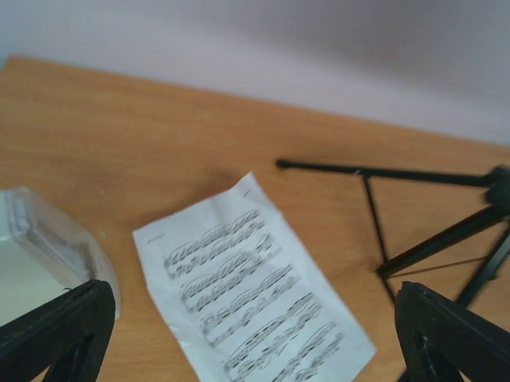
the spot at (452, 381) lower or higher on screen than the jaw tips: Lower.
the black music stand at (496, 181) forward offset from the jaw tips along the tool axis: 196 mm.
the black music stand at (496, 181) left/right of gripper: Right.
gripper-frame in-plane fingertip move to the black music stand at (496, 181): Right: 225 mm / down: 48 mm.
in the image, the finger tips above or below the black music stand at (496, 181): Below.
